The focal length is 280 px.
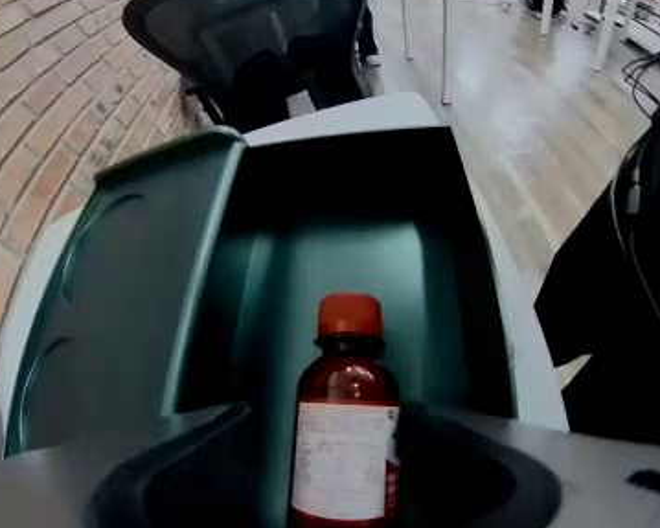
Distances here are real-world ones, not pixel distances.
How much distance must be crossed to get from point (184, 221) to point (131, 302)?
4.9 cm

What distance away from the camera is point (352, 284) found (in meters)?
0.163

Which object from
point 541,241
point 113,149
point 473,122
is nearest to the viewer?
point 113,149

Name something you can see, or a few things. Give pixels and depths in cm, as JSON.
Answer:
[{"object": "bottle", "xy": [344, 435], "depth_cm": 7.8}]

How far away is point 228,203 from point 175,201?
0.034 m

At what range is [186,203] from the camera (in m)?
0.139

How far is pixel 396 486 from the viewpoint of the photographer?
73 mm

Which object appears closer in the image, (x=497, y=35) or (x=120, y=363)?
(x=120, y=363)

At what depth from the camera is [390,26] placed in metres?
1.973

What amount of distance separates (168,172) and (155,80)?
87.8 centimetres

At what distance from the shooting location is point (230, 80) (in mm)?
580

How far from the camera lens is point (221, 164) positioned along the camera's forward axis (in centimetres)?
14.8

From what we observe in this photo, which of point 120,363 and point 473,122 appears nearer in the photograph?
point 120,363

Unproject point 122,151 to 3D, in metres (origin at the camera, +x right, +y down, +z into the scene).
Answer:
(-0.507, -0.278, 0.559)

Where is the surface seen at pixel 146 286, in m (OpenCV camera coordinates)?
(-0.089, 0.010, 0.119)

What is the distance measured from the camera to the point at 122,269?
0.129m

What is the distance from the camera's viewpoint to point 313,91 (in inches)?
25.34

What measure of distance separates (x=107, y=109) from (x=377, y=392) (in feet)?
2.678
